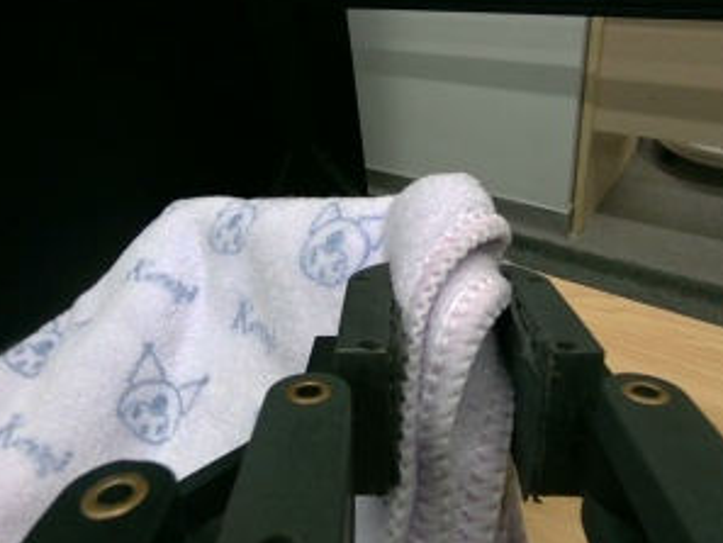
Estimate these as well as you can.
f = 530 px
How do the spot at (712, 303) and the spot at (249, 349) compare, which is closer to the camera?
spot at (249, 349)
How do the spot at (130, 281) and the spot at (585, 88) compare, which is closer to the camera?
spot at (130, 281)
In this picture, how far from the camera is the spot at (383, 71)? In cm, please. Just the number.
155
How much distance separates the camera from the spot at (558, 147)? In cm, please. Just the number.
137
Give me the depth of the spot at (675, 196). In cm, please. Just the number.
155
